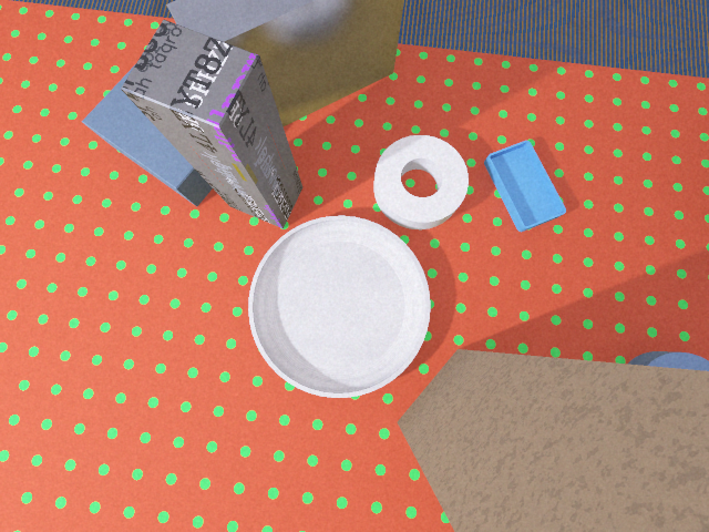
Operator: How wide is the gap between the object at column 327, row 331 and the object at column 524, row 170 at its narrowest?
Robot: Roughly 8.6 cm.
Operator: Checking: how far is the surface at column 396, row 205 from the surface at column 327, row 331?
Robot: Roughly 10.7 cm.
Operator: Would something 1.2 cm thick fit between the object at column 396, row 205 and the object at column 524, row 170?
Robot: Yes.
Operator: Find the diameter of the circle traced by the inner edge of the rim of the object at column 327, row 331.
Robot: Roughly 12.5 cm.
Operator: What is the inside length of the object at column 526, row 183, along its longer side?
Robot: Roughly 6.3 cm.
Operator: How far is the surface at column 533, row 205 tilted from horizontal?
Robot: Roughly 0°.
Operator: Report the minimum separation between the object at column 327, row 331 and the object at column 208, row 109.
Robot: Roughly 0.9 cm.
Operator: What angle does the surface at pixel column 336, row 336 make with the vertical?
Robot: Roughly 90°.
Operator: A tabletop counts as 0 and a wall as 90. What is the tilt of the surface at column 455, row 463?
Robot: Roughly 90°.
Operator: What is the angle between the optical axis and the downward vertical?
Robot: Roughly 11°.
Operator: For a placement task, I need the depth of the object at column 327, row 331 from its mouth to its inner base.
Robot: Roughly 1.2 cm.
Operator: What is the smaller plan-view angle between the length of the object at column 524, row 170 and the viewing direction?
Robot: Roughly 23°.
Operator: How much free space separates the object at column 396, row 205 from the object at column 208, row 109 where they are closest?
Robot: Roughly 5.7 cm.
